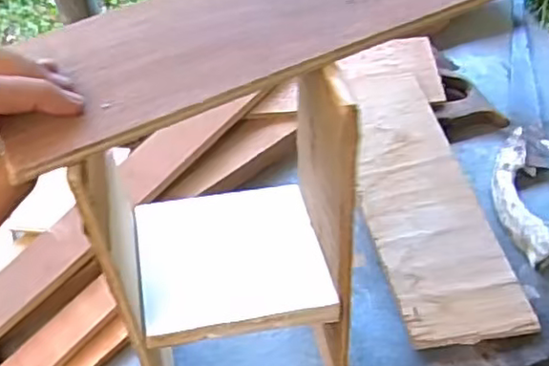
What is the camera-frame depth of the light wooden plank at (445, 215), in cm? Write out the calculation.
Edges: (348, 78), (480, 342)
Actual size across the line of sight ~ 29.6 cm
Size in pixels = sqrt((480 - 348)**2 + (342 - 78)**2) = 295 px
Focal length ~ 640 px
Depth = focal length * actual size / size in pixels = 640 * 29.6 / 295 = 64.2 cm
